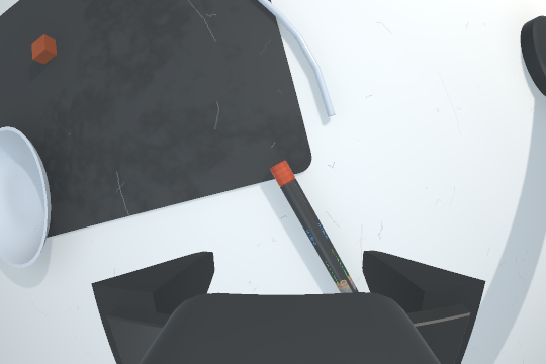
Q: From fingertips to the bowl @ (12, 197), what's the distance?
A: approximately 260 millimeters
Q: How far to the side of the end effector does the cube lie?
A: 203 millimeters left
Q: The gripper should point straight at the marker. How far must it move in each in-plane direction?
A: 16 millimeters right, 1 millimeter up
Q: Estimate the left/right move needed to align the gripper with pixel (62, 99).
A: 187 millimeters left
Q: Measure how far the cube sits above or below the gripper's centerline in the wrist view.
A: 142 millimeters up
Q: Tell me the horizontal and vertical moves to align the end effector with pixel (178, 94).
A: 76 millimeters left, 90 millimeters up
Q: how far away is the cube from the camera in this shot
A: approximately 154 millimeters
